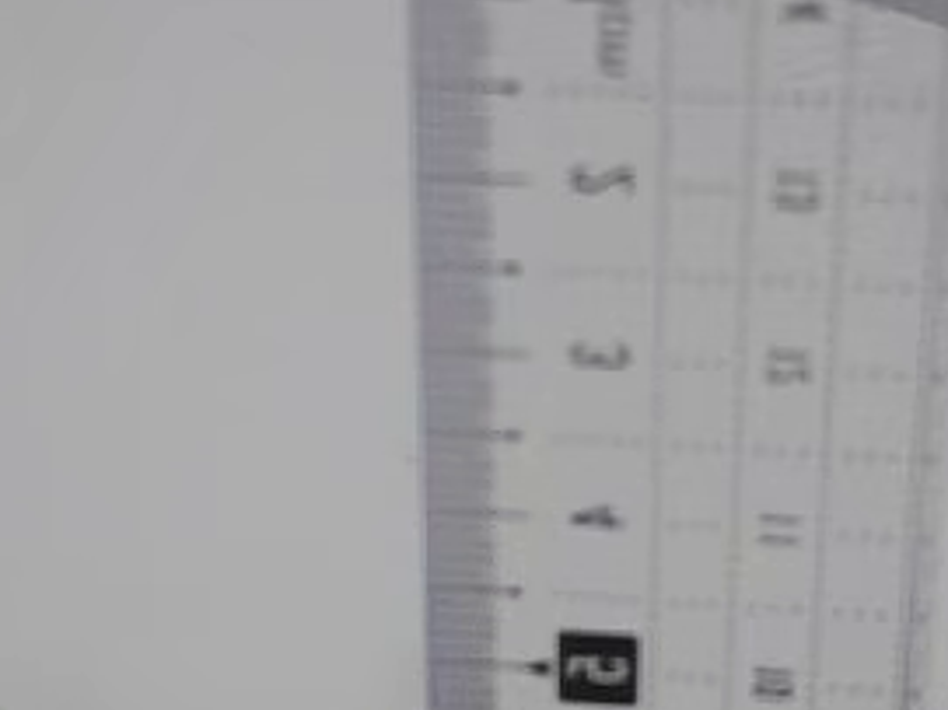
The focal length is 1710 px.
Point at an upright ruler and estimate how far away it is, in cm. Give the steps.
Location: (687, 449)
Edge pixels: (428, 501), (932, 501)
Size in the image = 932 − 428 = 504 px
Real size ≈ 3.1 cm
Depth = focal length × real size ÷ size in the image = 1710 × 3.1 ÷ 504 = 10.5 cm
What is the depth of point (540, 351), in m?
0.099
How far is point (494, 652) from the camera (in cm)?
10.4
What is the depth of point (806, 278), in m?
0.098
